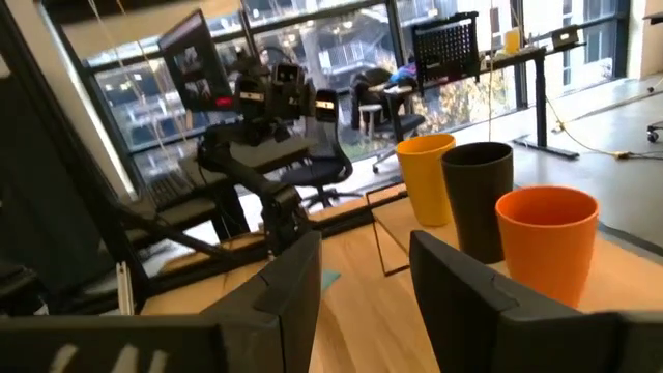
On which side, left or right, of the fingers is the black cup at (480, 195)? right
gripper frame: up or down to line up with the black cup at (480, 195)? down
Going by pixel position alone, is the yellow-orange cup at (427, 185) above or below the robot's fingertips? above
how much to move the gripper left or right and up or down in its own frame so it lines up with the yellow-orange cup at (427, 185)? 114 millimeters right, 107 millimeters down
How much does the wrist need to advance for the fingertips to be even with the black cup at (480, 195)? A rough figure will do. 243 millimeters
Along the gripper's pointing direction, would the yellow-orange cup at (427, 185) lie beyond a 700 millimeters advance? no
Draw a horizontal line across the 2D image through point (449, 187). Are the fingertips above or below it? below
